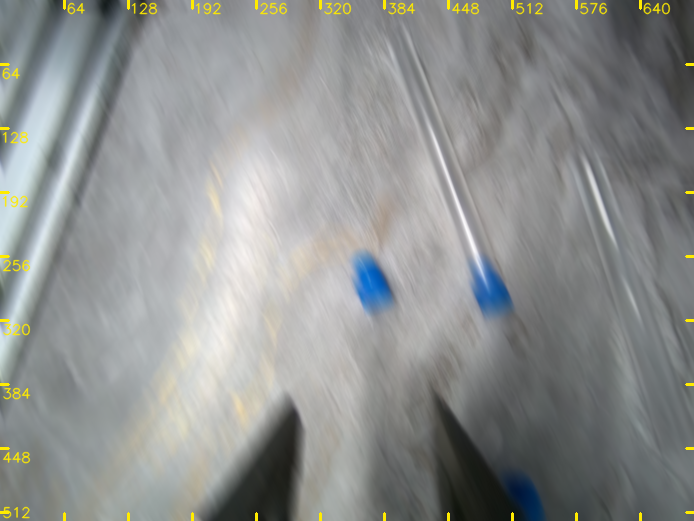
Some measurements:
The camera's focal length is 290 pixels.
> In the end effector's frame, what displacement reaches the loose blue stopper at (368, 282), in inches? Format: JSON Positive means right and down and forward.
{"right_in": -0.1, "down_in": -0.5, "forward_in": 2.4}
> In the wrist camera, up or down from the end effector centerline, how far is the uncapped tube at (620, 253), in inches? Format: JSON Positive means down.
{"down_in": -0.7}
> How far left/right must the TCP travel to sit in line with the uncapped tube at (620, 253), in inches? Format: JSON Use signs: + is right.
{"right_in": 5.4}
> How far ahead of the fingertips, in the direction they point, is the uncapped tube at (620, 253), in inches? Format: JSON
{"estimate_in": 3.3}
